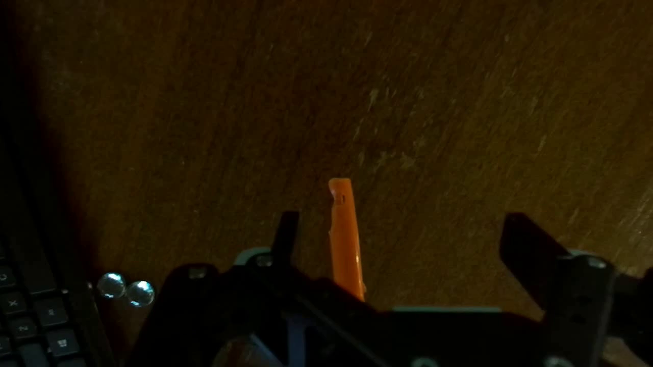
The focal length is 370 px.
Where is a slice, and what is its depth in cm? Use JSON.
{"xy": [347, 242], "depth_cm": 21.7}
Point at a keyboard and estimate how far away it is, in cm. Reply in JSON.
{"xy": [39, 306], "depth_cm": 24.4}
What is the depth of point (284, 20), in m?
0.225
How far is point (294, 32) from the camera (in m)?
0.227
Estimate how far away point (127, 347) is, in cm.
27.7
